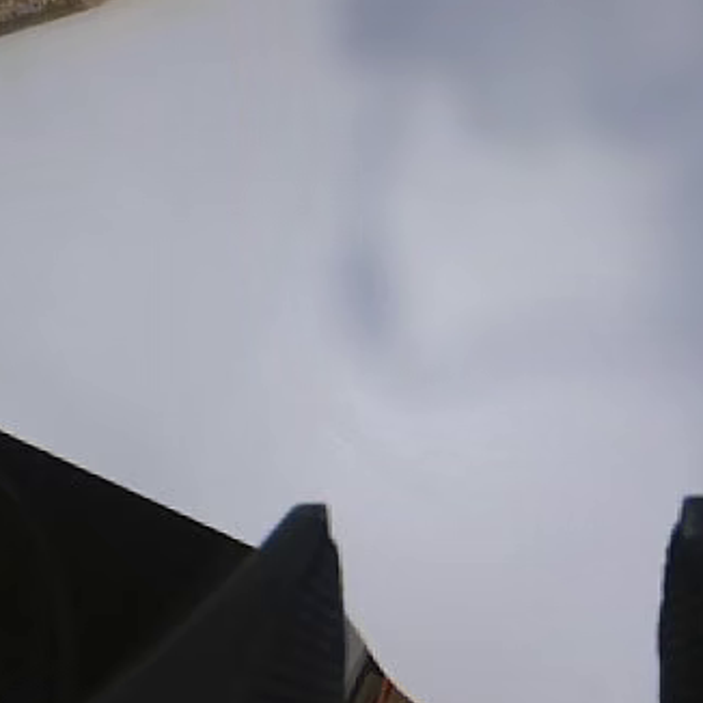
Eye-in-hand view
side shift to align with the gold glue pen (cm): left by 12.3
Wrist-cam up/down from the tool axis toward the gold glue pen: up
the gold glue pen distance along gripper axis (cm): 19.1
